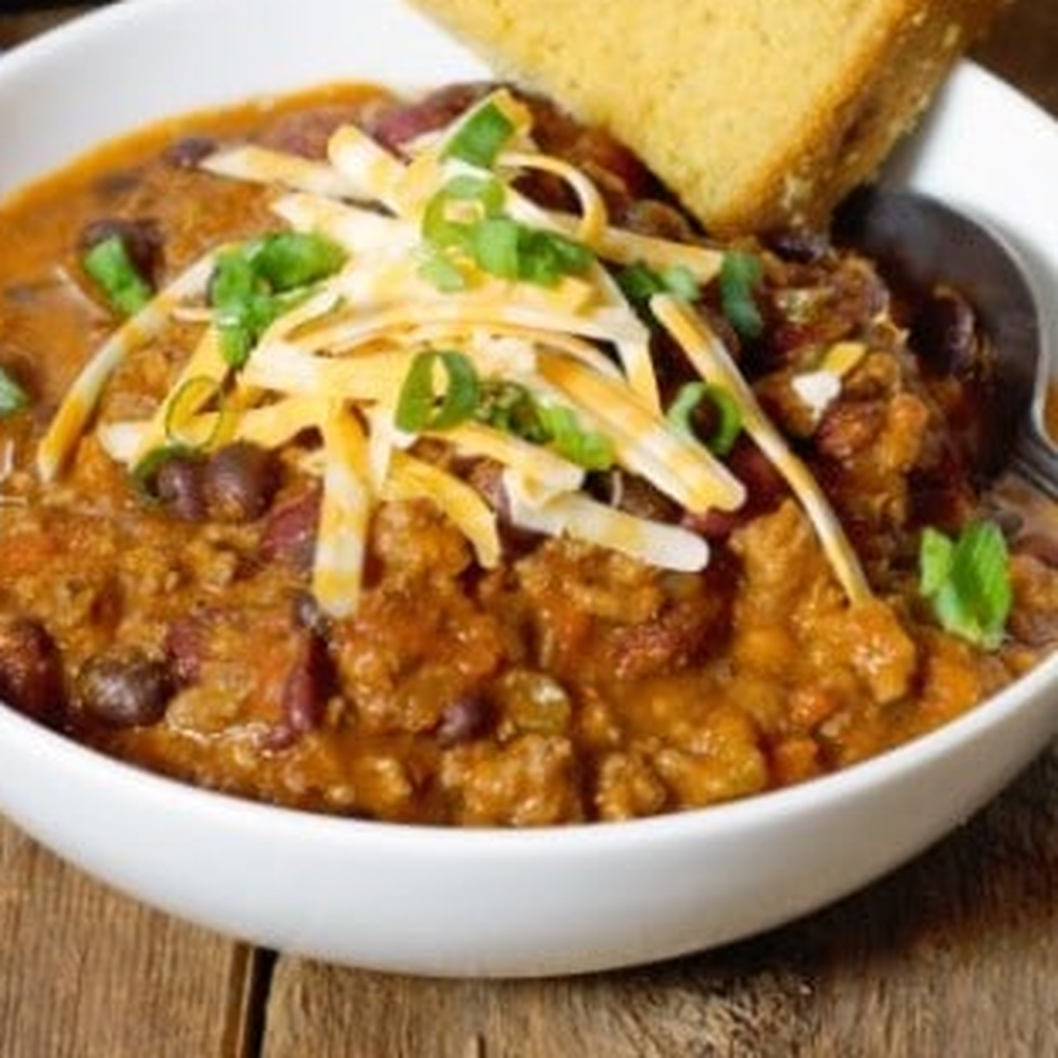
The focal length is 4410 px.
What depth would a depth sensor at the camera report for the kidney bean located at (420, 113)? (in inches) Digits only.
22.6

